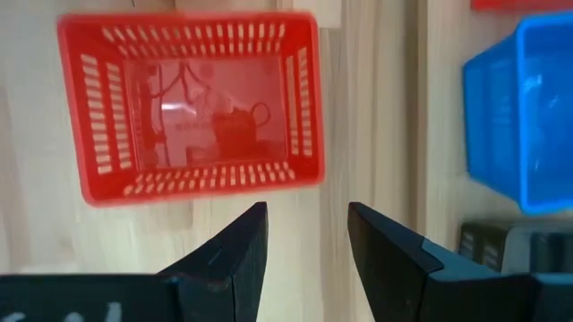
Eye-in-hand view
distance from camera to the point at <551, 29>? Roughly is fine. Answer in a sentence. -> The distance between the lens and the point at <551, 29> is 164 mm.
Is the point at <528, 75> less than 100 mm out from the lens? -> no
What's the as-the-crow-flies distance from the point at <363, 150> to the point at <551, 29>? Roughly is fine. Answer in a sentence. -> The 3D distance between the point at <363, 150> and the point at <551, 29> comes to 141 mm.
Could you work out the distance between the point at <516, 243> and the point at <508, 262>? Roughly is fine. Answer in a sentence. -> The actual distance between the point at <516, 243> and the point at <508, 262> is close to 13 mm.
